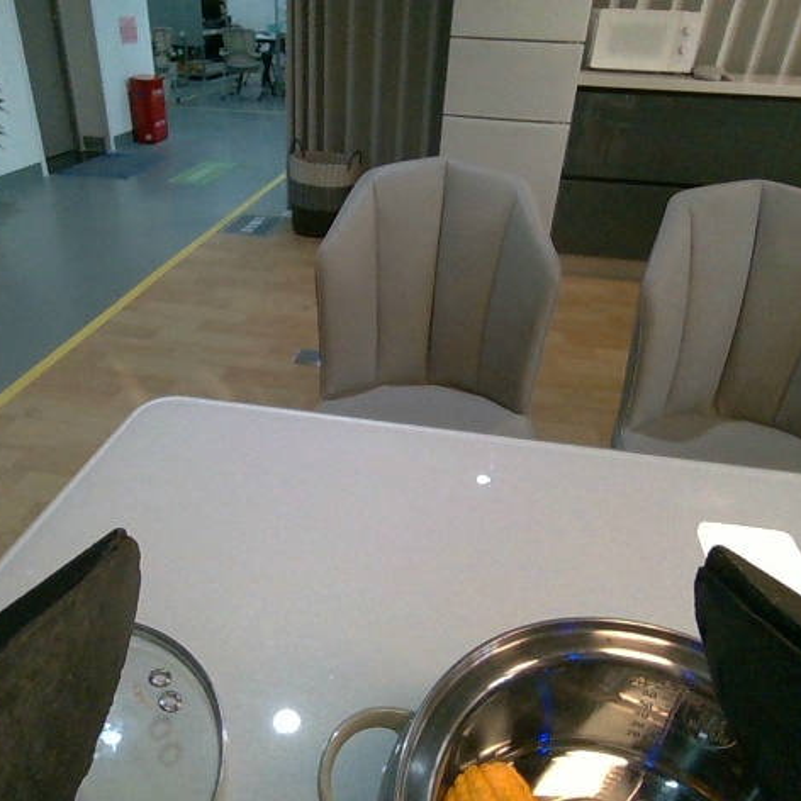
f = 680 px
* **the corn at (492,788) vertical misalignment, end effector frame:** 26.8cm down
* **TCP approach distance the corn at (492,788):** 12.7cm
* **sideways move to the corn at (492,788):** 6.3cm to the right
